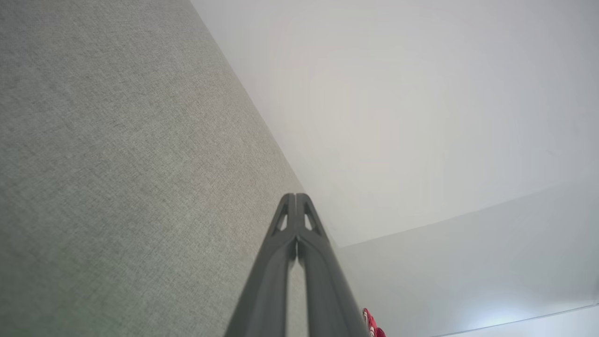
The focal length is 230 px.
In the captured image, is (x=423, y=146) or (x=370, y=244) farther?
(x=370, y=244)

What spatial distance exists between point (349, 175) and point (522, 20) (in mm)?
520

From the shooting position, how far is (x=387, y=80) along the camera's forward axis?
0.56 m

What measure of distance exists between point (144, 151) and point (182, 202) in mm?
49

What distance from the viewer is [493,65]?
1.625 ft

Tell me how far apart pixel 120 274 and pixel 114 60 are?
16.7 centimetres

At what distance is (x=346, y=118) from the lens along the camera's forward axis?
0.62m

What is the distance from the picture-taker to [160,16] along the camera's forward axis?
0.26m

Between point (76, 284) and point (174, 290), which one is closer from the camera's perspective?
point (76, 284)

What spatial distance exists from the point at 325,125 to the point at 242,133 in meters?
0.36

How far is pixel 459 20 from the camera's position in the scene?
457 millimetres

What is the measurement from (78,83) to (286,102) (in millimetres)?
503

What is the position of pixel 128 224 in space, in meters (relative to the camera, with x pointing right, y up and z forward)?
(-0.113, -0.030, 0.148)

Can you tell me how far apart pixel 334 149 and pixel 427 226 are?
433mm

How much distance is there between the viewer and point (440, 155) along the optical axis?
64.1cm

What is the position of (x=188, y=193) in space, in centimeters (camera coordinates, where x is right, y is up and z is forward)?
(-9.6, -1.2, 19.7)

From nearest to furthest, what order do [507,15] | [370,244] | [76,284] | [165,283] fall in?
[76,284], [165,283], [507,15], [370,244]

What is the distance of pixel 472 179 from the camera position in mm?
666

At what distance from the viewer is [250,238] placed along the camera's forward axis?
24.9cm

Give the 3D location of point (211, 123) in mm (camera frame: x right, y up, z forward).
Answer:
(-102, 64, 262)

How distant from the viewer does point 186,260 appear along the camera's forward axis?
0.17 meters

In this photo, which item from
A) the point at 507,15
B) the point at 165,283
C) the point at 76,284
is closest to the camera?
the point at 76,284

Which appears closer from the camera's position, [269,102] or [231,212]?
[231,212]
